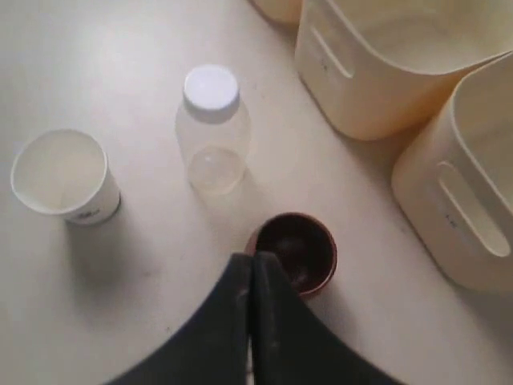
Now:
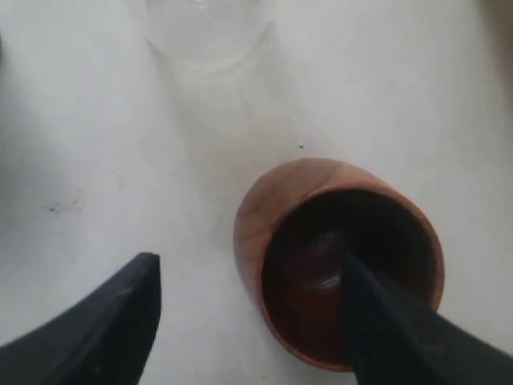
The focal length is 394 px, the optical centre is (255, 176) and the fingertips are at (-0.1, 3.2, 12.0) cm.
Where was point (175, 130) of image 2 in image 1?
[206, 226]
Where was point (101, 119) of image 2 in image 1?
[169, 225]
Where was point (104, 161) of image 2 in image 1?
[172, 246]
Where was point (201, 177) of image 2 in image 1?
[222, 249]
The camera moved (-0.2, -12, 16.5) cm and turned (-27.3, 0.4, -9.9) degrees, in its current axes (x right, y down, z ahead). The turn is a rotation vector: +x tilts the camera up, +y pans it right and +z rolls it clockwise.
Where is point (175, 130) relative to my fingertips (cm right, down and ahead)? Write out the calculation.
Match in image 1: (206, 226)
Lens distortion: small
Corrected for the turn = (206, 226) rotated by (27.3, -0.4, 9.9) degrees = (209, 23)
Shift in y = 23 - 130 = -107 px
Pixels from centre = 23 - 176 = -153 px
Depth = (focal length · move down - pixels from centre · move ahead) / shift = (394 · (-12) - (-153) · 16.5) / (-107) = (-4728 - (-2524.5)) / (-107) = -2203.5 / (-107) = 20.6 cm
Right of the camera = (x - centre x) · depth / focal length = (175 - 255) · 20.6 / 394 = -4.2 cm
Down from the camera = (y - centre y) · depth / focal length = (130 - 176) · 20.6 / 394 = -2.4 cm
Offset = (right, down, depth) - fingertips = (-4.2, -2.4, 20.6) - (-0.1, 3.2, 12.0) = (-4.1, -5.6, 8.6) cm
Would the fingertips close on that exact spot? no
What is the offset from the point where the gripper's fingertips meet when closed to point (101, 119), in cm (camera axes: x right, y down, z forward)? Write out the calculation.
Match in image 1: (169, 225)
Lens distortion: small
Corrected for the turn = (169, 225) rotated by (27.3, -0.4, 9.9) degrees = (170, 14)
Shift in y = 14 - 119 = -105 px
Pixels from centre = 14 - 176 = -162 px
Depth = (focal length · move down - pixels from centre · move ahead) / shift = (394 · (-12) - (-162) · 16.5) / (-105) = (-4728 - (-2673)) / (-105) = -2055 / (-105) = 19.6 cm
Right of the camera = (x - centre x) · depth / focal length = (101 - 255) · 19.6 / 394 = -7.7 cm
Down from the camera = (y - centre y) · depth / focal length = (119 - 176) · 19.6 / 394 = -2.8 cm
Offset = (right, down, depth) - fingertips = (-7.7, -2.8, 19.6) - (-0.1, 3.2, 12.0) = (-7.6, -6.0, 7.6) cm
Would the fingertips close on that exact spot? no
